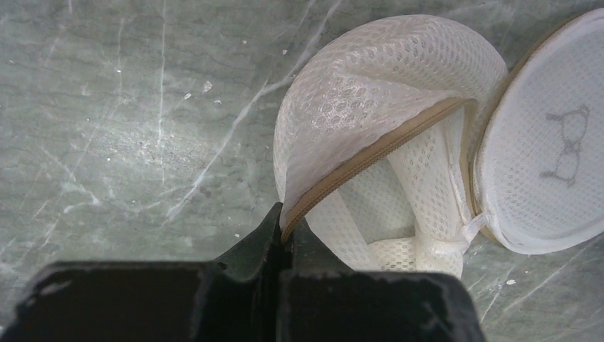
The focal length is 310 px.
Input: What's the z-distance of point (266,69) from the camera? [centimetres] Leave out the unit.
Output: 17.8
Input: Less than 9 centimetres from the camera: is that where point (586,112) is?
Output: No
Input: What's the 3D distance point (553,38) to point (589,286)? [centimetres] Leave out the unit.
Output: 23.1
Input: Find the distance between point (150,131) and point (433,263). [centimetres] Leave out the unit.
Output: 19.3
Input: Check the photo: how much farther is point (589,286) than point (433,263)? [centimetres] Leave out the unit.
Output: 7.8
